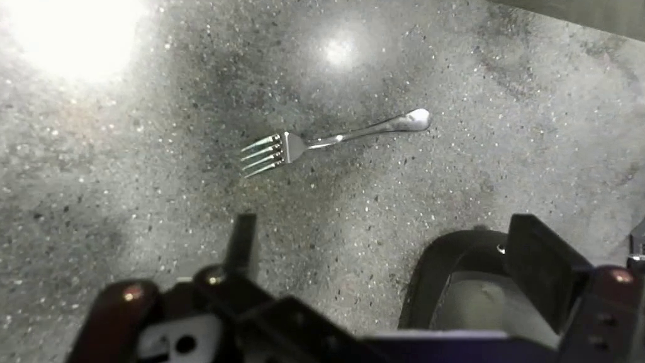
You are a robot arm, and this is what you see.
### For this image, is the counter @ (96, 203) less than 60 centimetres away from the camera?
Yes

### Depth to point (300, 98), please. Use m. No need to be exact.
Somewhere near 0.35 metres.

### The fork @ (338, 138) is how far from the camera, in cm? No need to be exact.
Close to 38 centimetres.

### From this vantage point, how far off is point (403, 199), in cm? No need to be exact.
43 centimetres.

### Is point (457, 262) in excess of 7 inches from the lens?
Yes

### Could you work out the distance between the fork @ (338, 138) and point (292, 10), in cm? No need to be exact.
My estimate is 11 centimetres.

